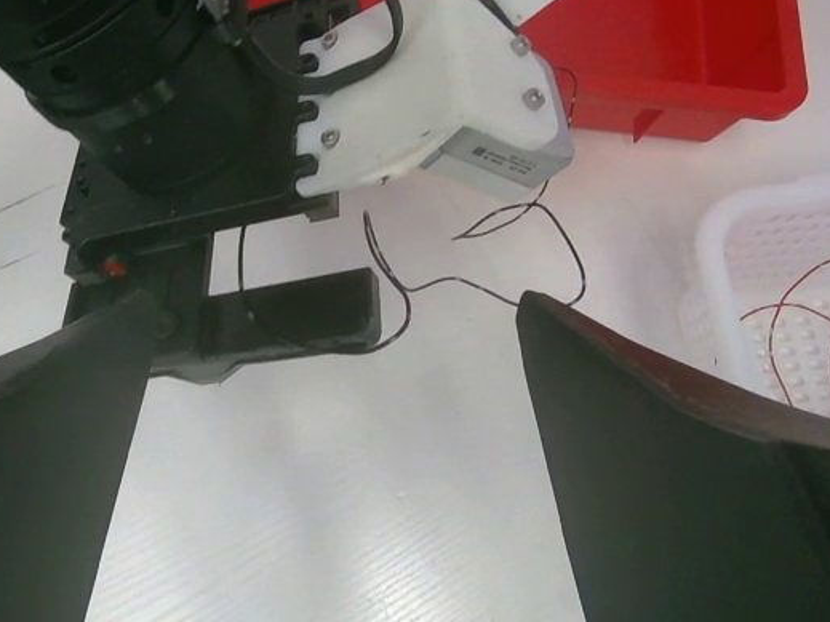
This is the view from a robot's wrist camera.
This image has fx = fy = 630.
Measured only along the gripper's pointing direction, how far away from the fingertips is the white basket at pixel 763,237? Answer: It's 148 millimeters.
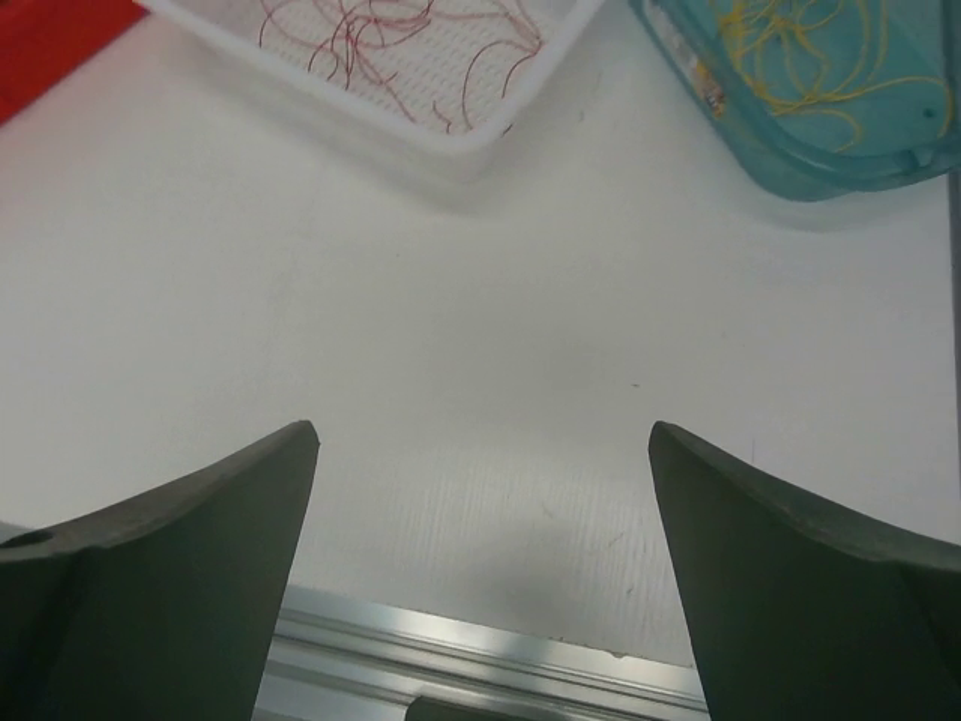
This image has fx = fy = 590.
Measured only along the gripper's pointing direction, how far away from the fingertips is the teal tray at pixel 796,156? Answer: It's 276 millimeters.
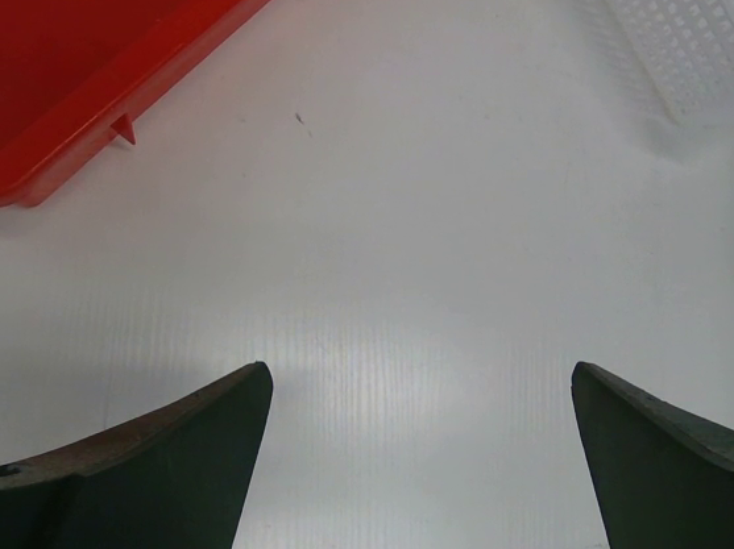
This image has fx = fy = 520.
Measured only along the gripper's pointing direction, how far away from the fingertips is the red tray at pixel 88,57? Answer: It's 192 millimeters.
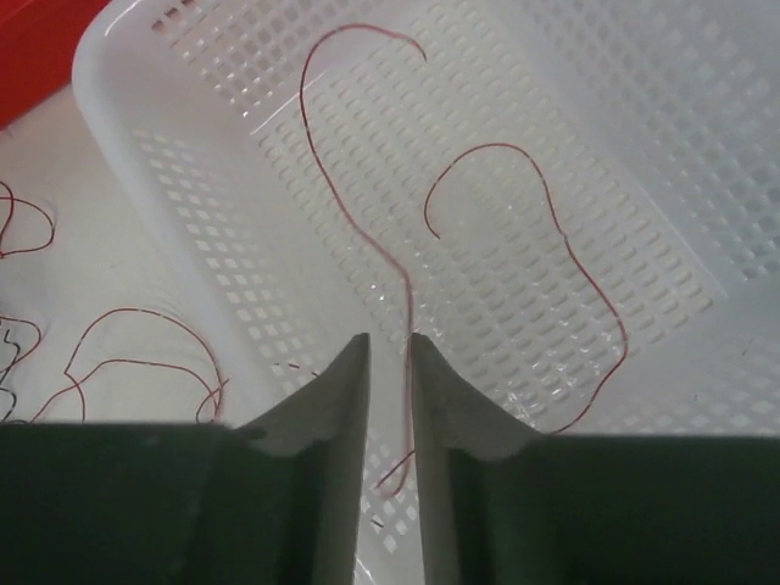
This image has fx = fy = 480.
Measured only along the gripper's pointing direction, how far away from the fingertips is the white basket at pixel 640,102? Answer: It's 178 millimeters.
